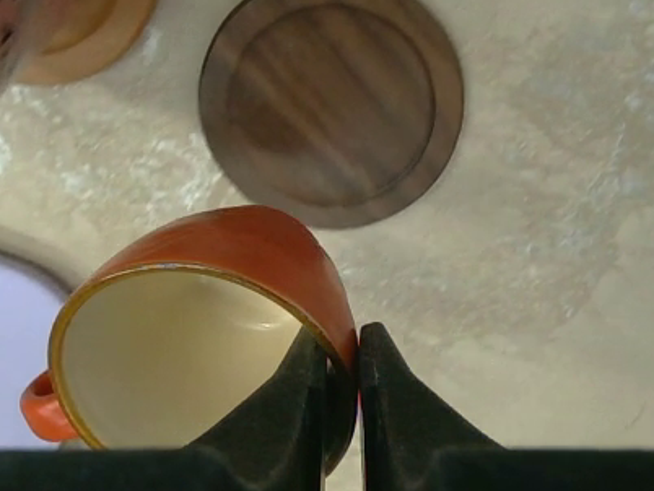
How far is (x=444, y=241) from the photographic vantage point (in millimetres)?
249

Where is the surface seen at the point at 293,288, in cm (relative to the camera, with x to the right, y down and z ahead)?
(-0.7, 0.9, 12.7)

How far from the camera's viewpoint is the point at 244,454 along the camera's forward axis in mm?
75

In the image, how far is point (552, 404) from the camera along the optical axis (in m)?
0.288

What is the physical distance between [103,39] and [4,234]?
9.1cm

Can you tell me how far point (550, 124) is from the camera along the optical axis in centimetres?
22.7

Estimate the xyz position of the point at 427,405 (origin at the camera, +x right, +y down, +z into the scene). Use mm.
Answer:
(15, 24, 93)

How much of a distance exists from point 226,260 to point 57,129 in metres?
0.138

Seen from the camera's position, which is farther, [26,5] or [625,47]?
[625,47]

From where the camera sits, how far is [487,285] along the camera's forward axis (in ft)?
0.848

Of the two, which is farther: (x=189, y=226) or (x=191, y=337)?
(x=191, y=337)

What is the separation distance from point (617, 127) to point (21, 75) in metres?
0.206

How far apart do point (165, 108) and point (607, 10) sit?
15.3 centimetres

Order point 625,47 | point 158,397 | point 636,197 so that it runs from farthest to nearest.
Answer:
point 636,197
point 625,47
point 158,397

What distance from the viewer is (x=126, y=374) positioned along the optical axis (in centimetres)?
15.1

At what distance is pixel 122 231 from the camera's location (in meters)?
0.249

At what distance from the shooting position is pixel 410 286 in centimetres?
25.9

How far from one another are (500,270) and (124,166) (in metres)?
0.150

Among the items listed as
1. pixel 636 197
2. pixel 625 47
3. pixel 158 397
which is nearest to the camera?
pixel 158 397

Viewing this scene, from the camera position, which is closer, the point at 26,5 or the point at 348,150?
the point at 26,5

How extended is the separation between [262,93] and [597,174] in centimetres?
12.6

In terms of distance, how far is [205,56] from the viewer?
0.213 m

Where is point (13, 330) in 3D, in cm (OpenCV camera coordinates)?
(-13.1, 3.6, 26.9)
